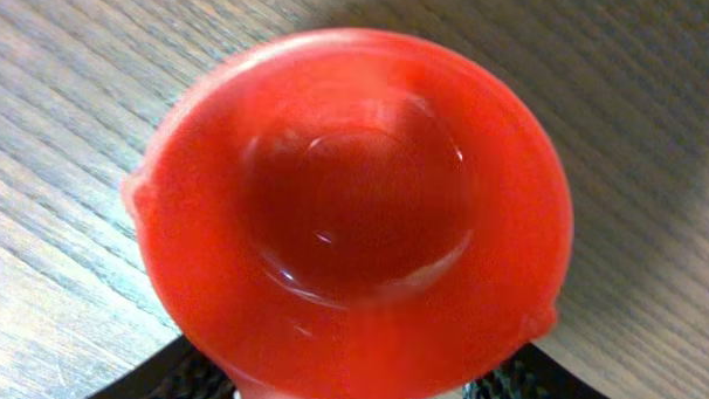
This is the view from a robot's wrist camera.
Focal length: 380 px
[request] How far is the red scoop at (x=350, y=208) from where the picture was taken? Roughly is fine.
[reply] approximately 83 millimeters
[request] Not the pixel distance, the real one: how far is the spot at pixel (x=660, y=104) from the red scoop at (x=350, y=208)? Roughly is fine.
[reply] approximately 69 millimeters
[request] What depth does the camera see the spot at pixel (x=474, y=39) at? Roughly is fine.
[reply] approximately 75 millimeters
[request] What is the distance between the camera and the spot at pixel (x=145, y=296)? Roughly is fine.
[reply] approximately 91 millimeters
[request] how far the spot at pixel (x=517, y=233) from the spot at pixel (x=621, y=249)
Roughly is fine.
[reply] approximately 37 millimeters
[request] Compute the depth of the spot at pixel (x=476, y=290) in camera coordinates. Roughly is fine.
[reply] approximately 75 millimeters
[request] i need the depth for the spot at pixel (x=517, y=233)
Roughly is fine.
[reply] approximately 71 millimeters
